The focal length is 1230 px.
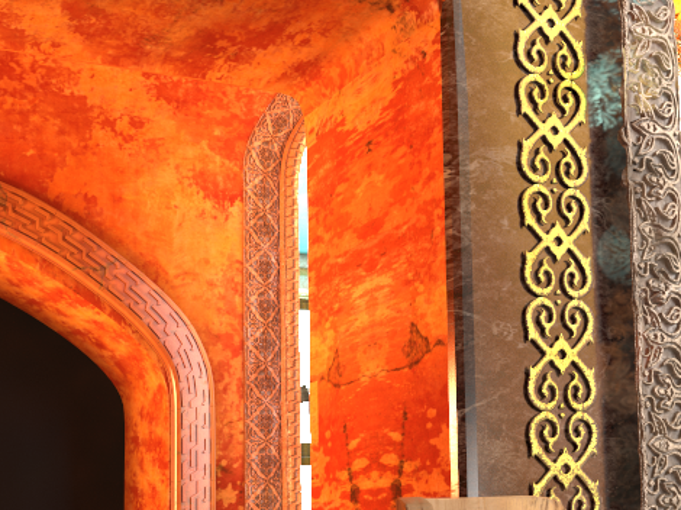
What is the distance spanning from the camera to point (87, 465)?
277 inches

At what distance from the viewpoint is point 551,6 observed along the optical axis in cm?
386

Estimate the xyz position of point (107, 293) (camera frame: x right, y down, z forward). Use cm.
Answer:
(-112, 20, 640)

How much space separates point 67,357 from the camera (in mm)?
7118

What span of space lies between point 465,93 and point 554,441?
106cm

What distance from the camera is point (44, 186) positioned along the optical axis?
6436mm

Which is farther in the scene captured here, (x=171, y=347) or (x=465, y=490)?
(x=171, y=347)

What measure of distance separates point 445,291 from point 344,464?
2.86 feet

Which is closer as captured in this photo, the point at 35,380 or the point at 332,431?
the point at 332,431

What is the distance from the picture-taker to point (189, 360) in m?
6.50

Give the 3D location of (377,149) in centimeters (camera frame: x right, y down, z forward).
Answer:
(12, -34, 411)

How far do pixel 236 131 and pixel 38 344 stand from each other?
5.16ft

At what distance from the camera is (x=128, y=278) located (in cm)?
647

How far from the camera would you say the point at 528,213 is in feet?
12.1

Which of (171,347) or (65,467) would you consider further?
(65,467)

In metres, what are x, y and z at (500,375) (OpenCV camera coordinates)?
(0.46, 0.35, 3.55)

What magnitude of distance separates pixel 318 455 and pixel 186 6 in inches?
61.2

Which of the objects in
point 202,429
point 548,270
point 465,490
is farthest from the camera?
point 202,429

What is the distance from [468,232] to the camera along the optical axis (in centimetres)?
360

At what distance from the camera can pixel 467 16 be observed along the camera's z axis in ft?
12.3

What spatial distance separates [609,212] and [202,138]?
3.40m

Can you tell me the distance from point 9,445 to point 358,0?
3.91 metres

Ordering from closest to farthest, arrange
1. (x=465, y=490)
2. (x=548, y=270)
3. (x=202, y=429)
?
(x=465, y=490) < (x=548, y=270) < (x=202, y=429)
